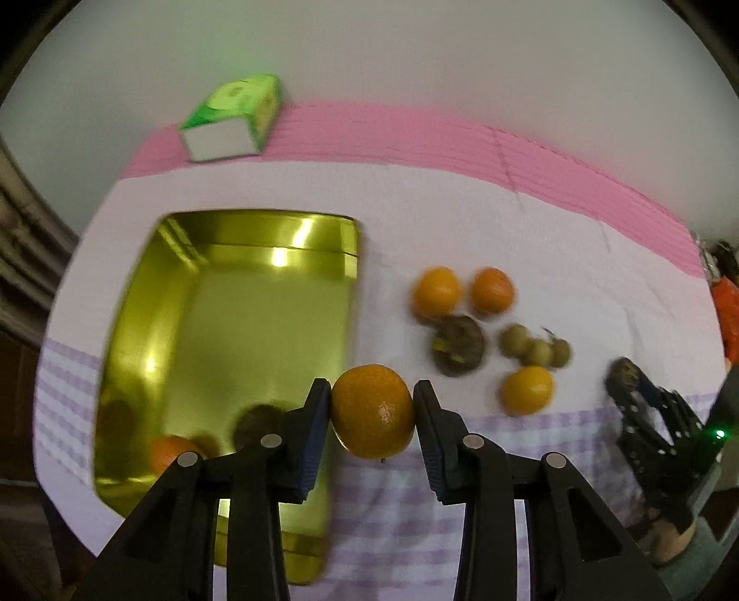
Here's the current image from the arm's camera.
Of point (138, 243) and point (166, 432), the one nearer the lens is point (166, 432).
Of point (333, 252) and point (329, 127), the one nearer the lens is point (333, 252).
The vector from point (166, 432) to point (225, 155) has a length of 29.9 cm.
Point (610, 264) is at a depth of 26.0 cm.
From the look of it, point (225, 155) is 26.9 cm from the camera.
Point (333, 252) and point (138, 243) are 21.9 cm apart.
In camera coordinates, point (350, 142) has a depth of 29.2 cm.
